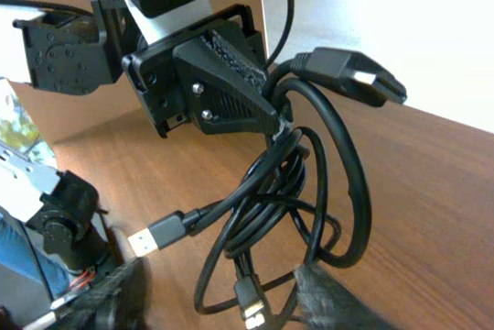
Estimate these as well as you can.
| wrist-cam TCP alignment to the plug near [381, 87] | 65 mm to the right, 49 mm up |
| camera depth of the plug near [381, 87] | 125 mm |
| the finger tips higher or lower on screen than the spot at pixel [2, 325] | higher |
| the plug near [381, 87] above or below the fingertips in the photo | above |
